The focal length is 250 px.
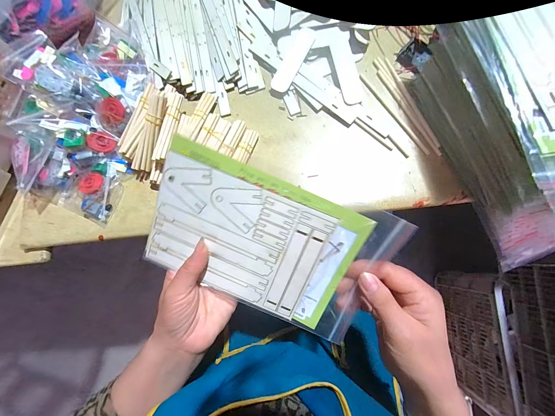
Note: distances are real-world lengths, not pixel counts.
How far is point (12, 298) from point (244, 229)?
1.32 m

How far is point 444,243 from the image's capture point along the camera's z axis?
0.91m

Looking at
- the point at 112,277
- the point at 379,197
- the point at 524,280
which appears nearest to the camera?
the point at 379,197

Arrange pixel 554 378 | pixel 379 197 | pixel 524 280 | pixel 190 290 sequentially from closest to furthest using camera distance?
pixel 190 290 → pixel 379 197 → pixel 554 378 → pixel 524 280

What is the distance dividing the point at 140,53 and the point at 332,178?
0.35m

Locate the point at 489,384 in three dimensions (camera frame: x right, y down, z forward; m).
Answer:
(0.593, 0.495, 0.699)

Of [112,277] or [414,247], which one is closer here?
[414,247]

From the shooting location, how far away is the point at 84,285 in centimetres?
116.0

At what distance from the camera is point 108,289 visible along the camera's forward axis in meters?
1.22

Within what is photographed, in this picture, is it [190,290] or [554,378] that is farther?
[554,378]

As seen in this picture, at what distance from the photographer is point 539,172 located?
0.667ft

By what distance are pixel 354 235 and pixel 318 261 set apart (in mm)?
45

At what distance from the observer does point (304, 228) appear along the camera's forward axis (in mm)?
242

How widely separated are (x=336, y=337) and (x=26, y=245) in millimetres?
442

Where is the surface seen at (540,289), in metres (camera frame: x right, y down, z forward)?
(0.577, 0.180, 0.549)

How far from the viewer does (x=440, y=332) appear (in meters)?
0.22

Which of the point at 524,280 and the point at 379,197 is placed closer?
the point at 379,197

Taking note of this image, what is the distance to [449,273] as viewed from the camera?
0.89 meters

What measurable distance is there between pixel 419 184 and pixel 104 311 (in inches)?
58.07

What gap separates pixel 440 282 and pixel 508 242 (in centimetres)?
76.3

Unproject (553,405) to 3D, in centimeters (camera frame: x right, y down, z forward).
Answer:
(56.6, 40.4, 51.2)

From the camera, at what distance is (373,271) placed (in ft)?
0.82

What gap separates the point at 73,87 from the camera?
0.36m
